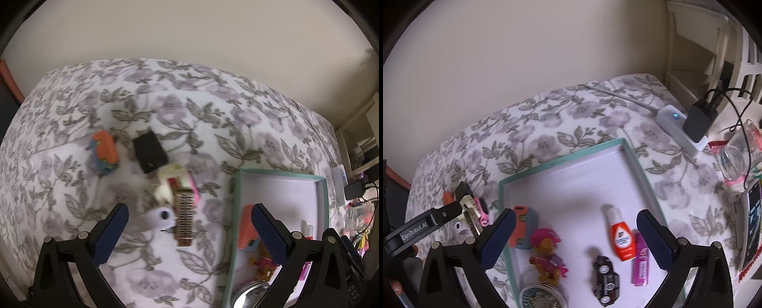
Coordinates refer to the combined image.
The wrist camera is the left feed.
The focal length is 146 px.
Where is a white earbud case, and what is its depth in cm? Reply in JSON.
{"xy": [158, 219], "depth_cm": 14.6}
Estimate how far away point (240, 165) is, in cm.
23.6
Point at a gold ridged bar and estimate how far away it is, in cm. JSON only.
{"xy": [185, 220], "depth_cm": 16.8}
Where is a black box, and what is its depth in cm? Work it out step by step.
Pixel: (149, 151)
Edges: (136, 158), (161, 146)
Span in the image = √((161 − 136)² + (158 − 146)²) = 28 px
True span ≈ 4.0 cm
Depth = focal length × true span ÷ span in the image = 146 × 4.0 ÷ 28 = 20.9 cm
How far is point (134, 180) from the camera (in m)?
0.211
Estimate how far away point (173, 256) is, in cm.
17.6
